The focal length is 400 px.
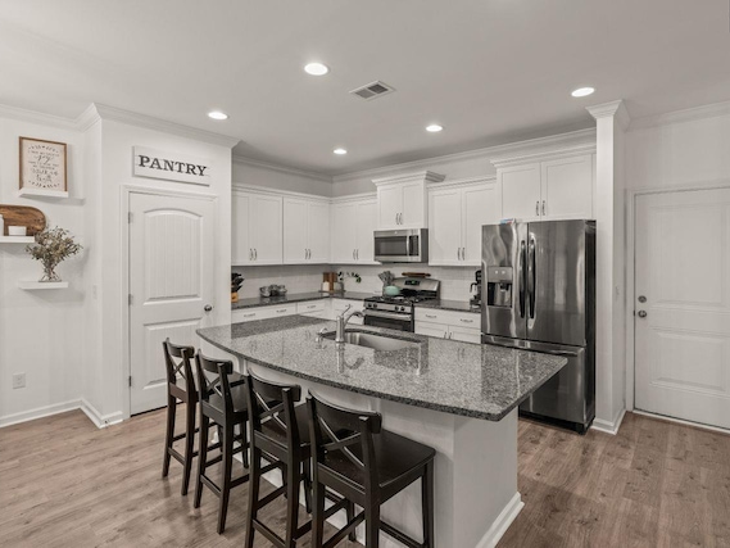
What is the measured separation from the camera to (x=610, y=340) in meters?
3.29

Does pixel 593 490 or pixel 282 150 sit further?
pixel 282 150

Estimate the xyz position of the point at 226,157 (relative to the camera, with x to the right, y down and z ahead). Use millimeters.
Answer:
(-1461, -1236, 4345)

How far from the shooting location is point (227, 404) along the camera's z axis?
210 centimetres

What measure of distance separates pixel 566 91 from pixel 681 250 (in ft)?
5.68

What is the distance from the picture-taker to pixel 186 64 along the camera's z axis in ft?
8.82

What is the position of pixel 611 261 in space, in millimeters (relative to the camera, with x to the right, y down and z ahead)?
(2026, -105, 3240)

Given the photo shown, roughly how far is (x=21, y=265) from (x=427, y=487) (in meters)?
3.93

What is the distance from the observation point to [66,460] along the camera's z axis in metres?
3.00

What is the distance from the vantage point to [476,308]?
422 centimetres

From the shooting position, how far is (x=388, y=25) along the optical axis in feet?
7.20

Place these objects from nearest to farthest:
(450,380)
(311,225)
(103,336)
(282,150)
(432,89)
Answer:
(450,380) → (432,89) → (103,336) → (282,150) → (311,225)

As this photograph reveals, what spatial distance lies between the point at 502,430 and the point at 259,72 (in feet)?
8.92

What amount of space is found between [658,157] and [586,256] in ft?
3.94

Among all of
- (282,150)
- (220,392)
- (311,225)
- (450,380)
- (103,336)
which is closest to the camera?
(450,380)

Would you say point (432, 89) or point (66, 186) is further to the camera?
point (66, 186)

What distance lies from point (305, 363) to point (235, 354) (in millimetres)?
527

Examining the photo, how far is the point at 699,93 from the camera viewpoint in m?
2.93

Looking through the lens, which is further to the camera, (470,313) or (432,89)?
(470,313)

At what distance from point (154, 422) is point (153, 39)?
9.85 feet

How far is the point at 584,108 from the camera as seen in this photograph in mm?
3291

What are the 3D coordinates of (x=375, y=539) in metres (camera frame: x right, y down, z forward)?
(0.04, 0.97, 1.48)

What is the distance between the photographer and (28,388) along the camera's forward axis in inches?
148
